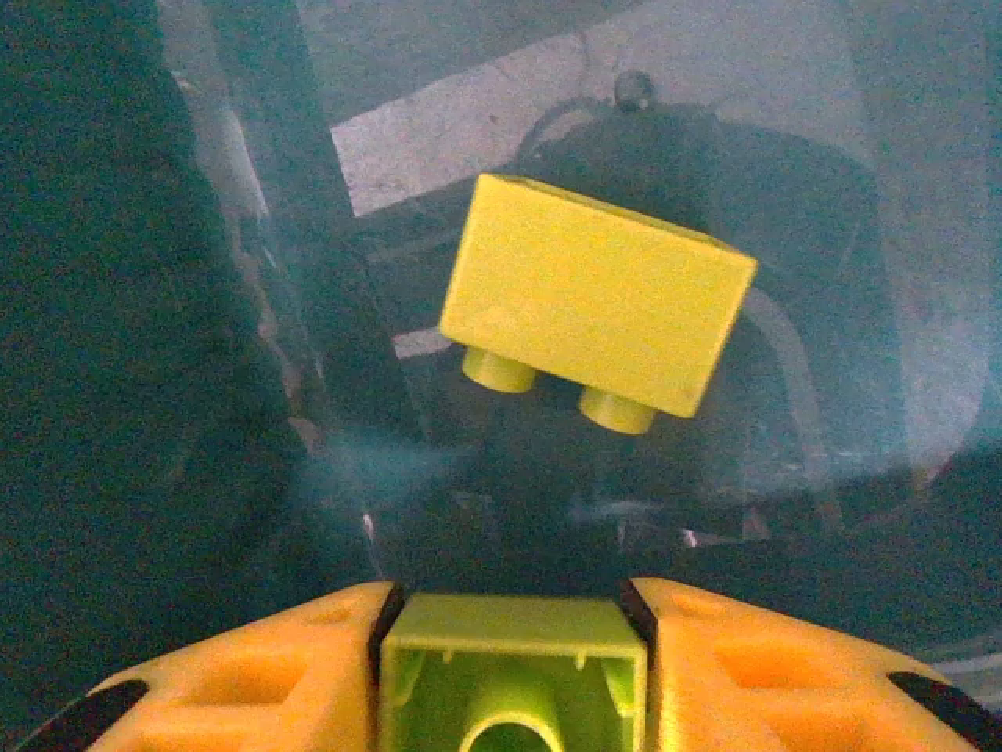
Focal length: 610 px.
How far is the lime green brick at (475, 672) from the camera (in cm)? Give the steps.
Physical span ≈ 3.3 cm
Opposite edges: (379, 672), (647, 672)
Span in pixels = 647 - 379 = 268 px
Distance from the camera = focal length * physical span / span in pixels = 610 * 3.3 / 268 = 7.5 cm
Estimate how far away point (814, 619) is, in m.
0.109
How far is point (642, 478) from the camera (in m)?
0.106
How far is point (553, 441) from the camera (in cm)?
10.7
